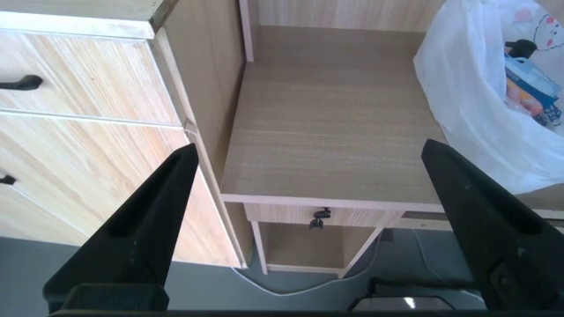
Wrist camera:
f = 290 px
camera-nearest of the spot at <200, 180> and the spot at <31, 300>: The spot at <200, 180>
depth reading for the spot at <50, 143>: 17.7 in
the spot at <529, 91> distance from the spot at <276, 229>: 31.0 in
depth gap the spot at <276, 229> vs the spot at <198, 244>: 8.8 in
